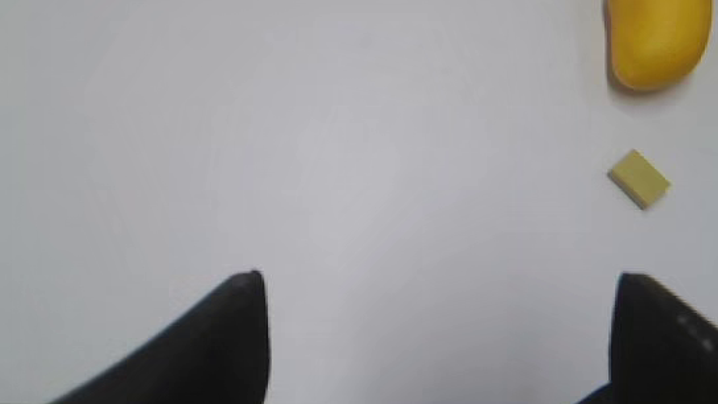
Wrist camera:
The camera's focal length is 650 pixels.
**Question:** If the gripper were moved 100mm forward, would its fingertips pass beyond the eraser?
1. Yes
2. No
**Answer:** 2.

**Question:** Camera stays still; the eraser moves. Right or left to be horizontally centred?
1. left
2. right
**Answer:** 1.

